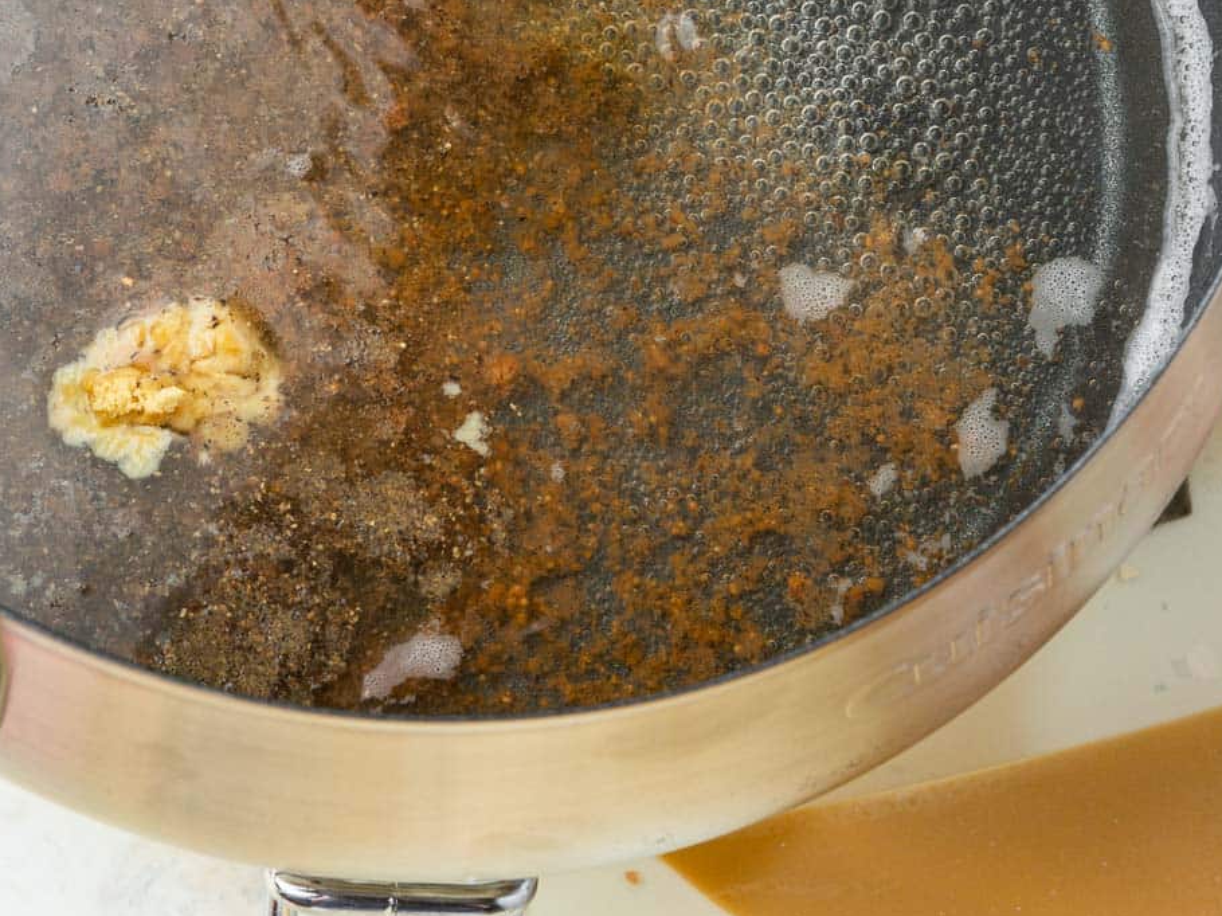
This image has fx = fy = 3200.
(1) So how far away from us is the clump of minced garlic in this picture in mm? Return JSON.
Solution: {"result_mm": 620}
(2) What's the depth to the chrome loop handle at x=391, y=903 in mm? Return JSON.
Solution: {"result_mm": 590}
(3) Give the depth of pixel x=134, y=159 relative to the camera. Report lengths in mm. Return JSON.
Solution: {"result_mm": 650}
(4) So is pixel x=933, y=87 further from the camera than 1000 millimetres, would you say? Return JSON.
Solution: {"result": false}
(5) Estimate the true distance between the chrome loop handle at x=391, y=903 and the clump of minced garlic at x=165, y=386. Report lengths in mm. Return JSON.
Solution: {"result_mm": 106}
